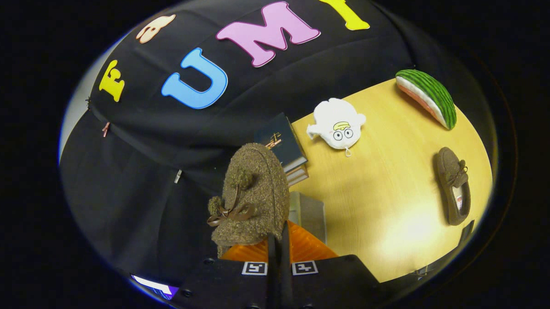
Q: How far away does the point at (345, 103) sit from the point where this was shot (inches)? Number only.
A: 17.6
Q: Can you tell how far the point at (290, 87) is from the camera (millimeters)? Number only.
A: 668
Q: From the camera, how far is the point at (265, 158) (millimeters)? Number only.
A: 159
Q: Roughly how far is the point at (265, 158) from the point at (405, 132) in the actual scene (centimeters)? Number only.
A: 47.4
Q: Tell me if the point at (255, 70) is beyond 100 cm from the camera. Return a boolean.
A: false
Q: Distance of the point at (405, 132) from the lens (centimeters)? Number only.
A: 34.3
